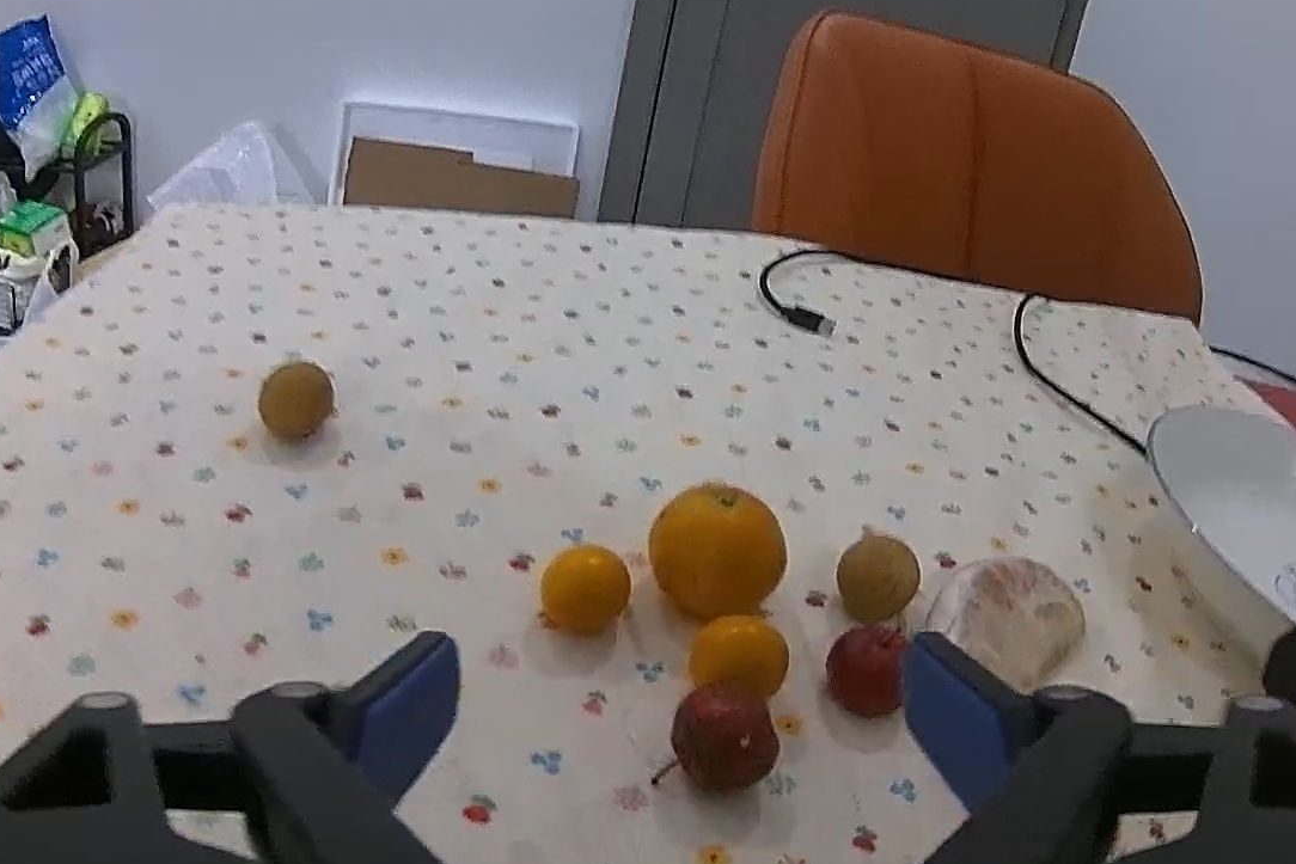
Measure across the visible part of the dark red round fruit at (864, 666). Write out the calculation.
Actual size ≈ 2.4 cm
Edge pixels: (859, 715), (870, 625)
Size in the image = sqrt((870 - 859)^2 + (715 - 625)^2) = 91 px
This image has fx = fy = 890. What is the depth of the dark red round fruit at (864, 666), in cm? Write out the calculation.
Distance = focal length * actual size / size in the image = 890 * 2.4 / 91 = 23.5 cm
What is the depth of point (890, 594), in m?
0.256
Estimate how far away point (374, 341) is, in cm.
35.4
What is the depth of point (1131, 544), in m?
0.325
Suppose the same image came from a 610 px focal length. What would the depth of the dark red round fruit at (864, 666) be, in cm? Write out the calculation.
Distance = focal length * actual size / size in the image = 610 * 2.4 / 91 = 16.1 cm
